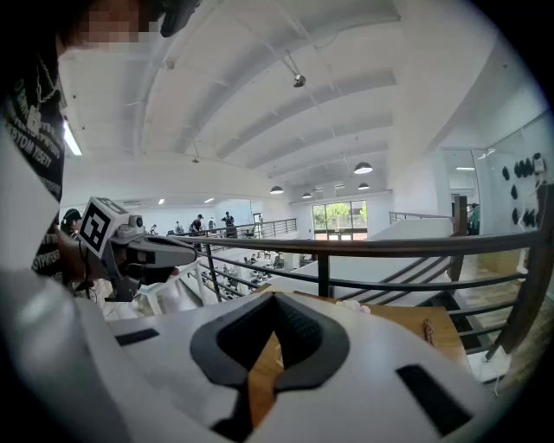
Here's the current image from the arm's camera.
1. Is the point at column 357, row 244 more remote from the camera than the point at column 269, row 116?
No
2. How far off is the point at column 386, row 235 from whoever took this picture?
156 cm
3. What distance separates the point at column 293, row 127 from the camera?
303 cm
